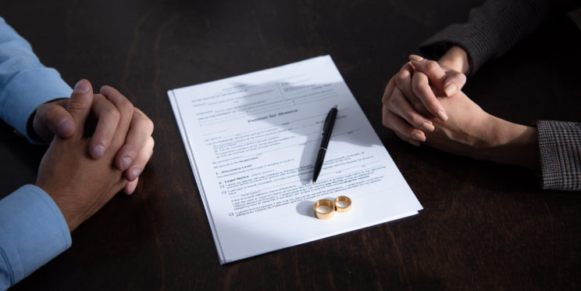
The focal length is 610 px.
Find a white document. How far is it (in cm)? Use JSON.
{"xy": [280, 159], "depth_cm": 65.9}
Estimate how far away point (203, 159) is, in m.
0.666
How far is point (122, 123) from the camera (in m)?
0.647
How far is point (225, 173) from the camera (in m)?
0.650
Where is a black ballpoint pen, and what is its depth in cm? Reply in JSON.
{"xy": [324, 141], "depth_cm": 66.4}
